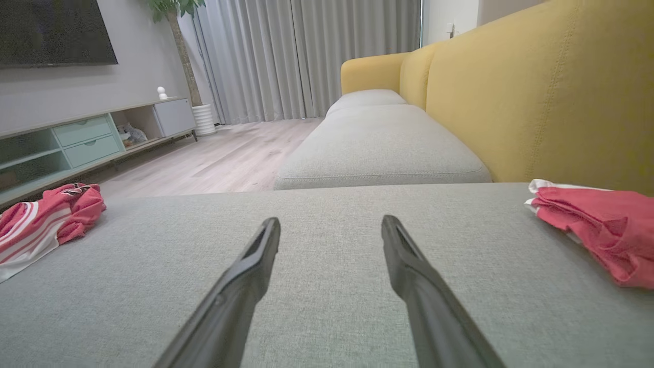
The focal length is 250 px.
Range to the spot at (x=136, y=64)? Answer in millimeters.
It's about 2506 mm away.
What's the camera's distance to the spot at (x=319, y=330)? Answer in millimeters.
199 mm, roughly.
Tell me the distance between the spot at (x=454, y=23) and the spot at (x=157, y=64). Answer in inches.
Looks like 119 in.
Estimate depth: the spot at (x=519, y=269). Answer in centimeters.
Approximately 23 cm.
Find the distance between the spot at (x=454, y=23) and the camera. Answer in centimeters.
Roughly 180 cm from the viewpoint.
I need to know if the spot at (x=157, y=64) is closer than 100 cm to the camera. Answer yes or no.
no
